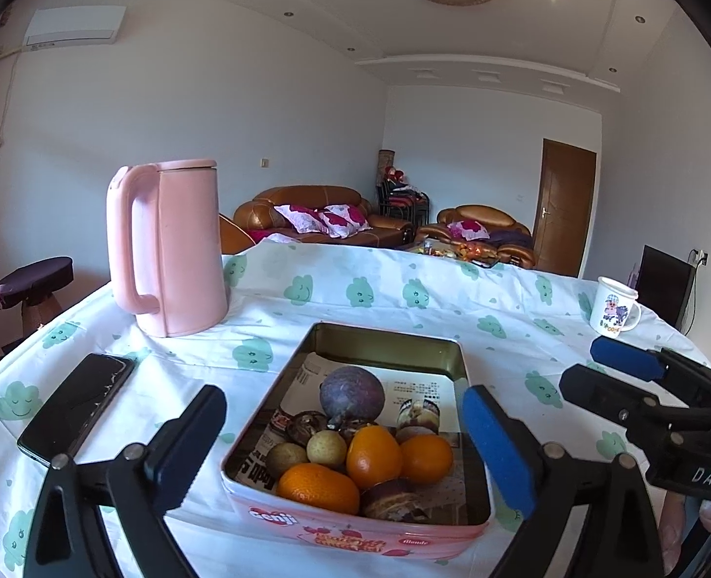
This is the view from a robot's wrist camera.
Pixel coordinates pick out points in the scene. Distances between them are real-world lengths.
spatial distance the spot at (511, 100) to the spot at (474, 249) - 3.1 m
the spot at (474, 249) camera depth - 2.3 m
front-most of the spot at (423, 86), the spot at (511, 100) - the spot at (511, 100)
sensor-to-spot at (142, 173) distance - 0.2 m
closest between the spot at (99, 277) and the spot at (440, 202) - the spot at (99, 277)
